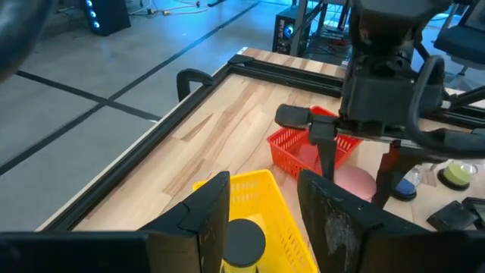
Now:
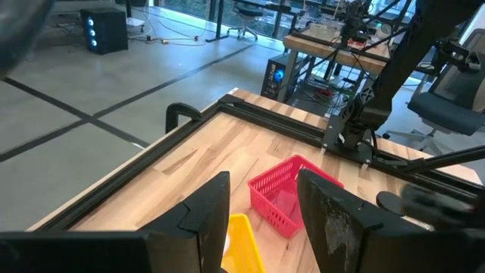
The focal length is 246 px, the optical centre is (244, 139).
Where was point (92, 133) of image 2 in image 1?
[111, 115]
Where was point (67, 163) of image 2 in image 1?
[94, 146]
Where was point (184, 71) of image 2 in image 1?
[191, 41]
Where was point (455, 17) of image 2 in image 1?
moved
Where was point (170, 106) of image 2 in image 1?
[180, 74]
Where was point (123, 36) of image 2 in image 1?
[123, 13]
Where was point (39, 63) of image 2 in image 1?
[49, 53]
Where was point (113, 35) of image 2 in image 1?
[113, 13]
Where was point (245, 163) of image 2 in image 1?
[263, 121]
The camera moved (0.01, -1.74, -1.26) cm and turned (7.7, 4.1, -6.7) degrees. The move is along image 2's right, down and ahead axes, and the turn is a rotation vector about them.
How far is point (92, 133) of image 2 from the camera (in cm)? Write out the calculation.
Same point in image 1: (111, 115)
Lens distortion: small
Corrected for the turn = (111, 115) rotated by (-7.7, -4.1, 6.7) degrees = (91, 131)
Shift in y = 131 − 133 = -2 px, too small to triangulate
Estimated depth ≈ 188.1 cm
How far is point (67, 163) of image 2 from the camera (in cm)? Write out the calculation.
Same point in image 1: (94, 146)
Lens distortion: small
Corrected for the turn = (94, 146) rotated by (-7.7, -4.1, 6.7) degrees = (66, 161)
Shift in y = 161 − 163 = -2 px, too small to triangulate
Estimated depth ≈ 159.3 cm
